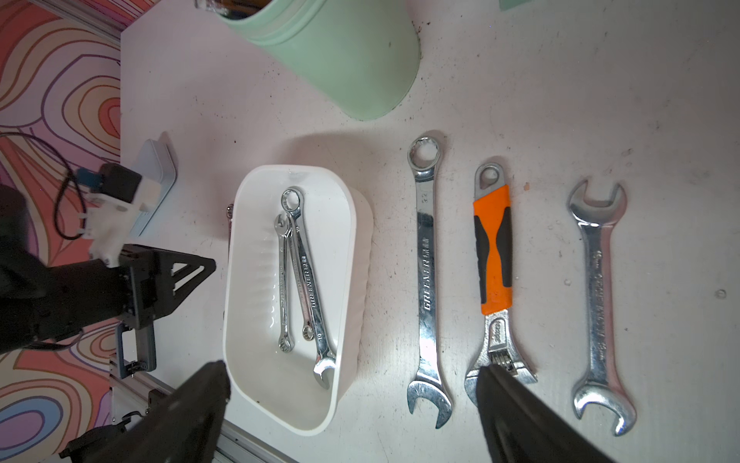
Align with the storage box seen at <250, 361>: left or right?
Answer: Left
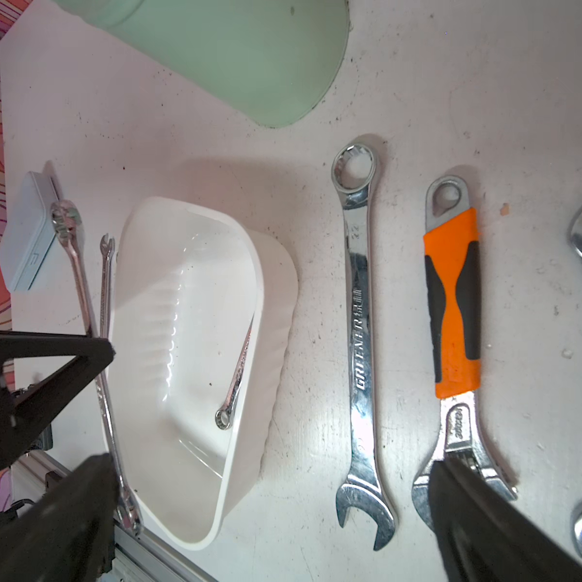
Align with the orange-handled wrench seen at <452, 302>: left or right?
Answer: Right
